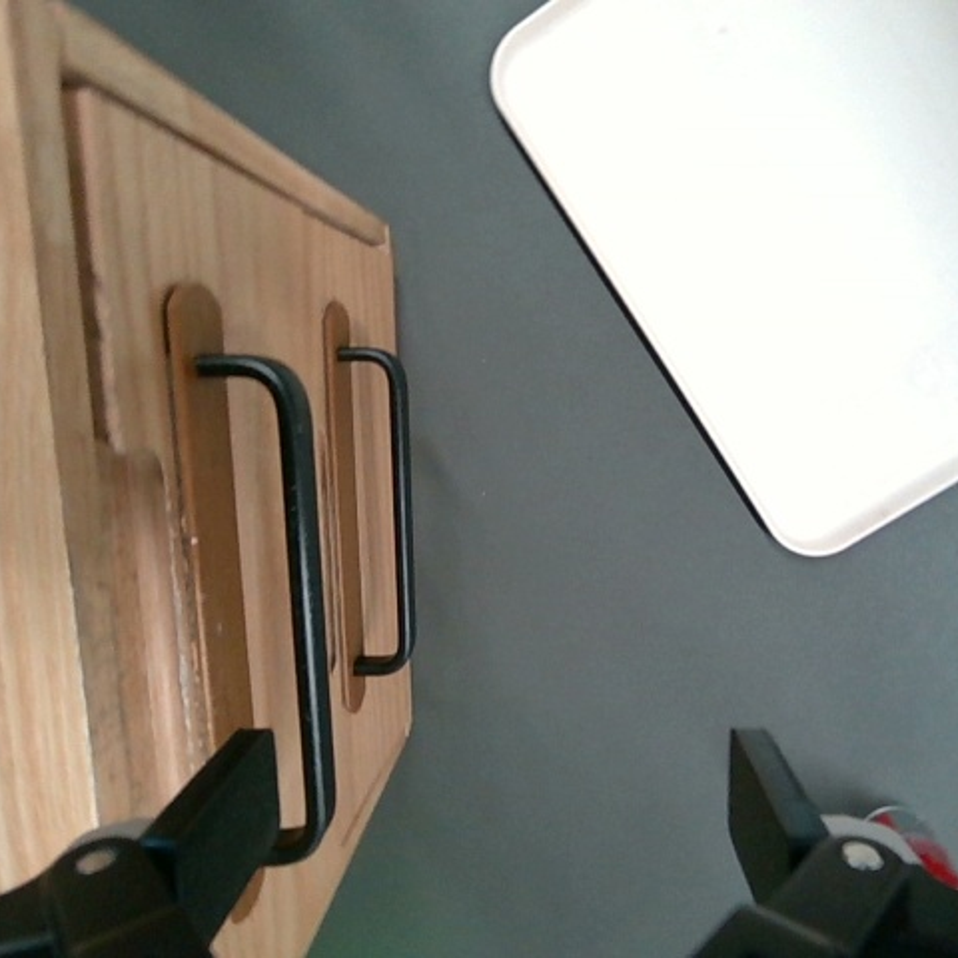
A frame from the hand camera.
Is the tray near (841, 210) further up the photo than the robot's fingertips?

yes

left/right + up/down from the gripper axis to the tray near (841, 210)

right: 7.6 inches, up: 7.0 inches

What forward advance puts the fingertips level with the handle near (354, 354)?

9.3 inches

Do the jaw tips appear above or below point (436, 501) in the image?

below

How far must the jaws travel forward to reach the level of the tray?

13.6 inches

